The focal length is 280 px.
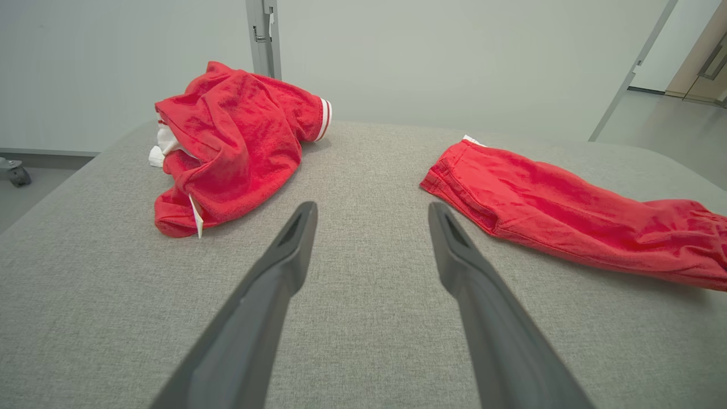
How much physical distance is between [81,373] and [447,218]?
245 millimetres

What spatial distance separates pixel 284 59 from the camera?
0.665m

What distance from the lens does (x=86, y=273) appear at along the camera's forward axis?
212 mm

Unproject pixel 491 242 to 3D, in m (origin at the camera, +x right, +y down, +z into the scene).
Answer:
(0.123, 0.044, 0.265)

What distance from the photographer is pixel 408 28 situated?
2.063 feet

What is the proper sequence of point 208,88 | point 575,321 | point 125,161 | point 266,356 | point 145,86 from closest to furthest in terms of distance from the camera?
point 266,356, point 575,321, point 208,88, point 125,161, point 145,86

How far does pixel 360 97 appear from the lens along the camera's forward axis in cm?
72.6

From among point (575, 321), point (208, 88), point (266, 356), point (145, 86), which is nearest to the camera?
point (266, 356)

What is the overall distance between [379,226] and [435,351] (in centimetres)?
11.4

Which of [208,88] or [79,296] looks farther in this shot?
[208,88]

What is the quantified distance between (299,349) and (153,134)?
15.16 inches

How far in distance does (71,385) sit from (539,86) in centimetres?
94.7

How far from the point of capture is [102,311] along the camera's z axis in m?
0.192

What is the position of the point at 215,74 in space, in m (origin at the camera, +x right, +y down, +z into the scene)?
(-0.151, -0.126, 0.281)

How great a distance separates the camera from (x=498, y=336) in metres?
0.060

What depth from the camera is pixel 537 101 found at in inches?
29.17

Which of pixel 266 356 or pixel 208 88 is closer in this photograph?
pixel 266 356

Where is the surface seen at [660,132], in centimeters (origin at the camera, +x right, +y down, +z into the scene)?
(217.3, -46.5, 191.2)

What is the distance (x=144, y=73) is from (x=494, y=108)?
35.71 inches

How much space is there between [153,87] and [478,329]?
89.1 cm

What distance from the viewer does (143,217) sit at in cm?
25.7

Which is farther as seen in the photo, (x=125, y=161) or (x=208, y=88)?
(x=125, y=161)

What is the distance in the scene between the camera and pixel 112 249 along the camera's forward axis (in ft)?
0.753
